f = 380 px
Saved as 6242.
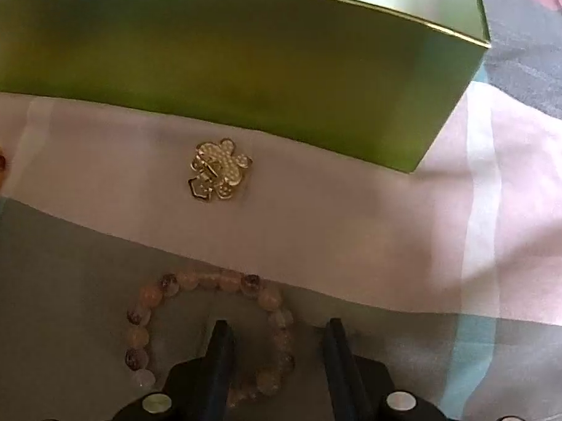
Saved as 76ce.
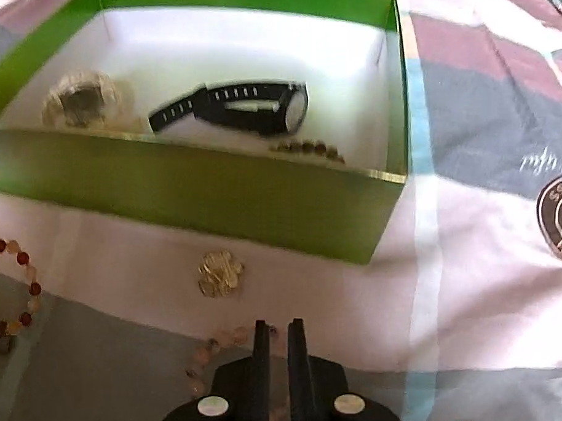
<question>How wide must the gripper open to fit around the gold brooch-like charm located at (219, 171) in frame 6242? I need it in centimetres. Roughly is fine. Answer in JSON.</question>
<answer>{"result_cm": 2}</answer>
